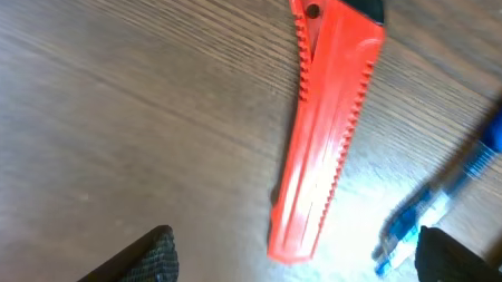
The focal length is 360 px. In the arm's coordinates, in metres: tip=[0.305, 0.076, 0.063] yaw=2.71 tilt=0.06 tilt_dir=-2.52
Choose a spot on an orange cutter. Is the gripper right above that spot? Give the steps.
Orange cutter: at (336, 0)
Going straight down, the gripper lands at: (295, 133)
Offset right in the image ~ 0.015 m
Offset up in the image ~ 0.056 m
Image right, in the arm's axes = (cos(yaw), sin(yaw)) = (cos(2.71), sin(2.71)) = (-0.908, 0.418)
Image up, in the arm's axes = (-sin(yaw), cos(yaw)) = (-0.418, -0.908)
Move = offset right * image right + offset up * image up = 0.015 * (-0.908, 0.418) + 0.056 * (-0.418, -0.908) = (-0.037, -0.045) m
Target = tip + move = (0.305, 0.076) + (-0.037, -0.045) = (0.268, 0.031) m
Length of the move = sqrt((-0.037)**2 + (-0.045)**2) = 0.058 m
Lined up (within 0.02 m)? 0.058 >= 0.02, so no
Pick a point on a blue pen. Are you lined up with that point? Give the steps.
Blue pen: at (427, 207)
Going straight down, the gripper lands at: (295, 133)
Offset right in the image ~ 0.064 m
Offset up in the image ~ -0.042 m
Image right, in the arm's axes = (cos(yaw), sin(yaw)) = (cos(2.71), sin(2.71)) = (-0.908, 0.418)
Image up, in the arm's axes = (-sin(yaw), cos(yaw)) = (-0.418, -0.908)
Move = offset right * image right + offset up * image up = 0.064 * (-0.908, 0.418) + (-0.042) * (-0.418, -0.908) = (-0.041, 0.065) m
Target = tip + move = (0.305, 0.076) + (-0.041, 0.065) = (0.264, 0.141) m
Length of the move = sqrt((-0.041)**2 + 0.065**2) = 0.077 m
Lined up (within 0.02 m)? 0.077 >= 0.02, so no
